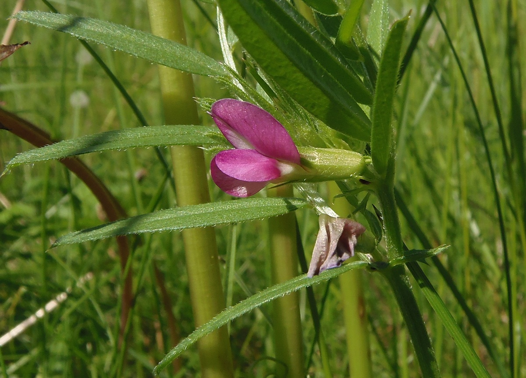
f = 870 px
Prompt: Figure out the length of the shaded leaf @ (253,305). Use centimeters.
Response: Looks like 2.4 centimetres.

Prompt: Figure out the length of the narrow green leaflet @ (189,217). Use centimeters.
Response: Looks like 2.6 centimetres.

Prompt: What distance separates the narrow green leaflet @ (189,217) from the magenta petal @ (253,129)? Use centimeters.
Response: approx 1.6 centimetres

